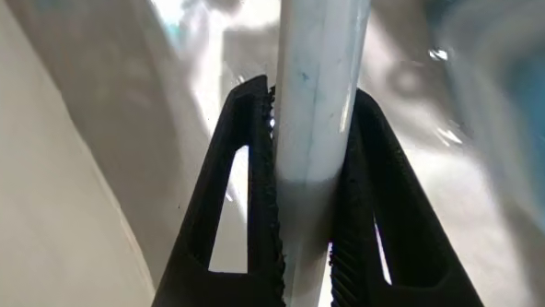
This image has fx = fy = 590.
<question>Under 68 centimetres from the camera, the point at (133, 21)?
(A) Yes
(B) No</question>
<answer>A</answer>
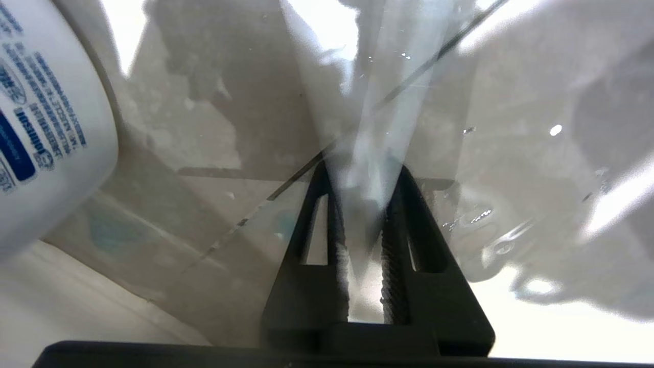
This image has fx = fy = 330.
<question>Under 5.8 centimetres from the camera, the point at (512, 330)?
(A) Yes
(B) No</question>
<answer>B</answer>
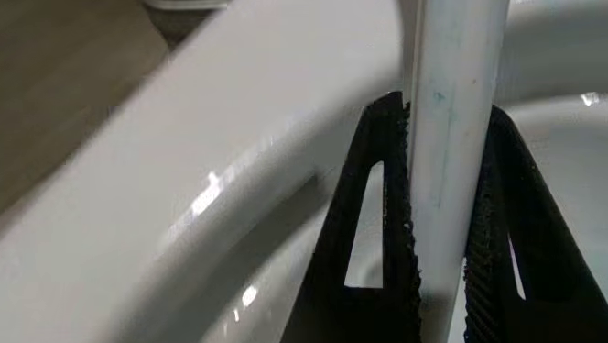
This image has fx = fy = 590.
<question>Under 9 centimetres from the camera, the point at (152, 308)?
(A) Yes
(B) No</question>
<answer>B</answer>
